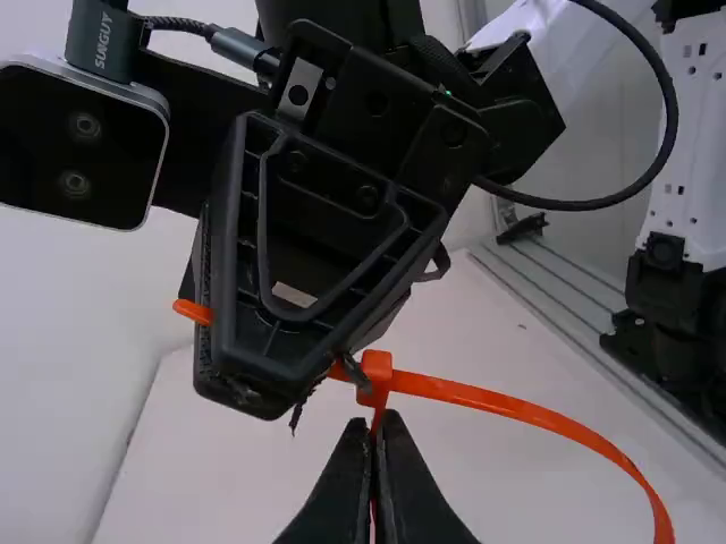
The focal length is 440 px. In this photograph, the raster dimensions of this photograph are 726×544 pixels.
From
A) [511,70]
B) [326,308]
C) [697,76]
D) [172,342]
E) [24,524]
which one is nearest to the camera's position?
[326,308]

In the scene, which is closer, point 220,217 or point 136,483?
point 220,217

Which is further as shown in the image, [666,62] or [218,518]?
[218,518]

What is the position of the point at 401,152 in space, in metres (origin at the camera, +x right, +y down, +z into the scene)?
(0.009, -0.039, 0.138)

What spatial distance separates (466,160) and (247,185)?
0.209ft

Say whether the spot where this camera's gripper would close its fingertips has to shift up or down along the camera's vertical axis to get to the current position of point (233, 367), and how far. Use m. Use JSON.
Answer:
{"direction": "up", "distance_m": 0.019}

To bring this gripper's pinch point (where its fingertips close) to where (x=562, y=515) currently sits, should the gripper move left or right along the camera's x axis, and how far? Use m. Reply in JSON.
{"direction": "right", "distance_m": 0.179}

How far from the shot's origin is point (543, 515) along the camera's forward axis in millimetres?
422

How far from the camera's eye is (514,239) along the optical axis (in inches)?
34.40

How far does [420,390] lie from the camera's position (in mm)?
87

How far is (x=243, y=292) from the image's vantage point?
8.2cm

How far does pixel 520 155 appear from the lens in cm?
22.5

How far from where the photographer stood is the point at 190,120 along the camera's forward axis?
146mm

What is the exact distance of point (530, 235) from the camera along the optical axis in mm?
869

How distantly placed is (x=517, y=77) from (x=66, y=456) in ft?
2.259

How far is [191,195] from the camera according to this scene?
0.520ft

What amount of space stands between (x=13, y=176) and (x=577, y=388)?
57.7cm

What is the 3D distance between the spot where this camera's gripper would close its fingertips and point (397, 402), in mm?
537

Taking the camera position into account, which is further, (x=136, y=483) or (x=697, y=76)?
(x=136, y=483)

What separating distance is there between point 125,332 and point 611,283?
860mm

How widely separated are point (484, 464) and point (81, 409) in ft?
1.881

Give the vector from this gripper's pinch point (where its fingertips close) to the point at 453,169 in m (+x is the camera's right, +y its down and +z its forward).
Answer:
(0.023, -0.066, 0.036)

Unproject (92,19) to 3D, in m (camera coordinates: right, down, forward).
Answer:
(-0.077, -0.070, 0.120)

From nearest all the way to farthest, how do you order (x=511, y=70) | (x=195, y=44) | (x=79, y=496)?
1. (x=511, y=70)
2. (x=79, y=496)
3. (x=195, y=44)

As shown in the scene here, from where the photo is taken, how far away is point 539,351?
622 mm

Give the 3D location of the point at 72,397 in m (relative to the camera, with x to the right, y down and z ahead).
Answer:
(-0.435, 0.175, 0.635)

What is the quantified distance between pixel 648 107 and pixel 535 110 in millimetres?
872
